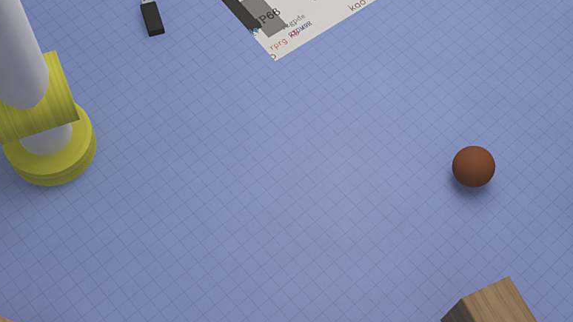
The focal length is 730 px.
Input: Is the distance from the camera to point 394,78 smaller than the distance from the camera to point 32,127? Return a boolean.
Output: false
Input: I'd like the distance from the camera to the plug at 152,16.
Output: 82.6 cm
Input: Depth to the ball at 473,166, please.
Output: 73.1 cm
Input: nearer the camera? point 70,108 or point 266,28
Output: point 70,108
